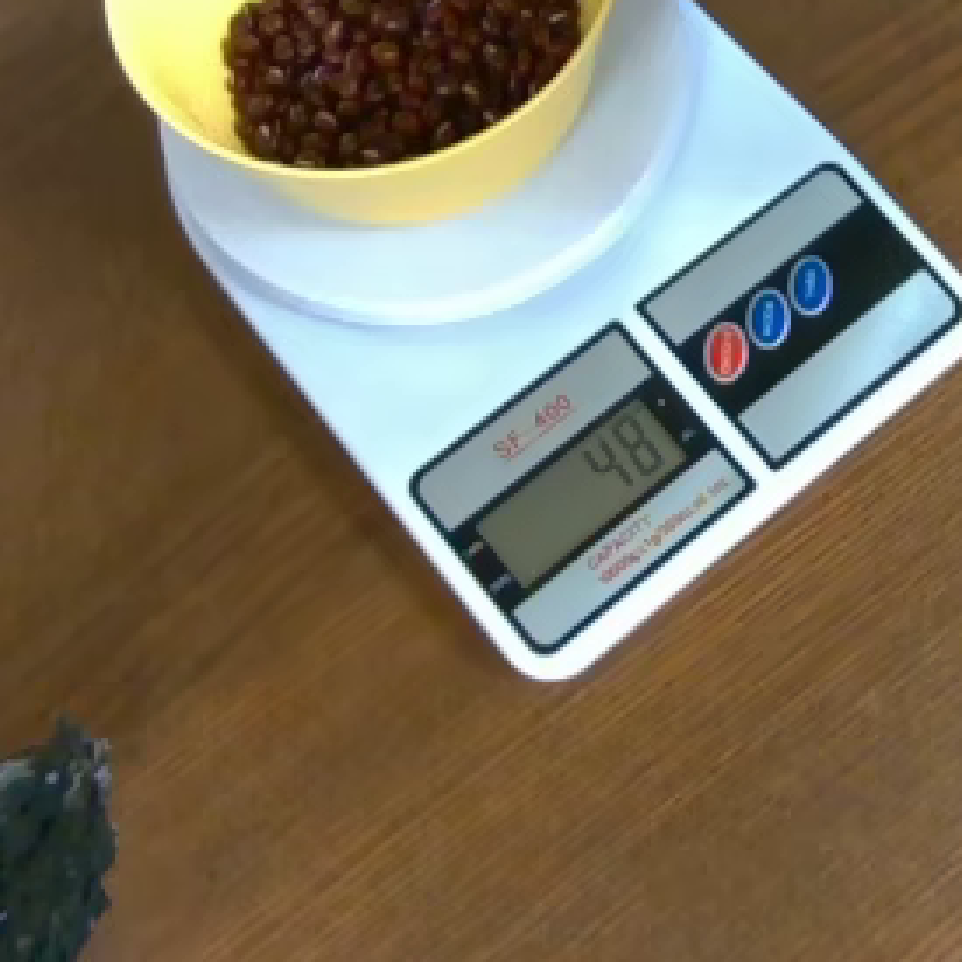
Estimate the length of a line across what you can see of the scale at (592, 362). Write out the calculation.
True span ≈ 15.2 cm
Edge pixels: (335, 432), (774, 80)
Span in the image = √((774 − 335)² + (432 − 80)²) = 563 px
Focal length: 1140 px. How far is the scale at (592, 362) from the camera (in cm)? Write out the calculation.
Depth = focal length × true span / span in the image = 1140 × 15.2 / 563 = 30.8 cm
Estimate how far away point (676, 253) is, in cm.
29.9
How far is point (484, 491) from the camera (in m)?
0.28
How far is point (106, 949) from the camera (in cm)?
27.0
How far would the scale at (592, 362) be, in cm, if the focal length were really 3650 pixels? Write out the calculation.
Depth = focal length × true span / span in the image = 3650 × 15.2 / 563 = 98.5 cm
